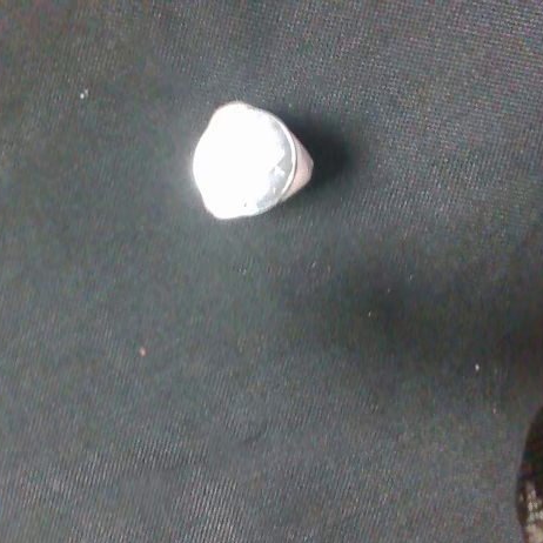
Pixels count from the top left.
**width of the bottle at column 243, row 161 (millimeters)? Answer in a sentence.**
The breadth of the bottle at column 243, row 161 is about 37 millimeters.

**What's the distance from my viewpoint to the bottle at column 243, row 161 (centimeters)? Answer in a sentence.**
The camera sees the bottle at column 243, row 161 at a depth of 22.9 centimeters.

